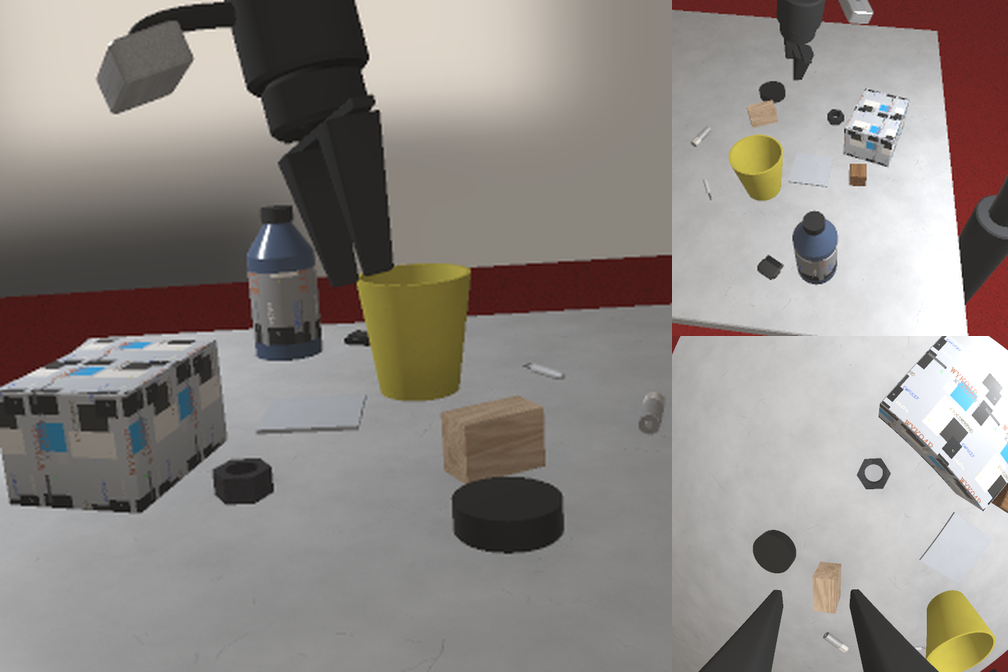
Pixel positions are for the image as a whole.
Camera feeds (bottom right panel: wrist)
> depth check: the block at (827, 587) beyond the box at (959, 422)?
yes
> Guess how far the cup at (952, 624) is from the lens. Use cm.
19.2 centimeters
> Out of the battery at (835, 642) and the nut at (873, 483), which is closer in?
the nut
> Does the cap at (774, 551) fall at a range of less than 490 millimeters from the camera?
yes
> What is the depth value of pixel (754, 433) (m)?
0.249 meters
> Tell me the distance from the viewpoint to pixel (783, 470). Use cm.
25.6 centimeters
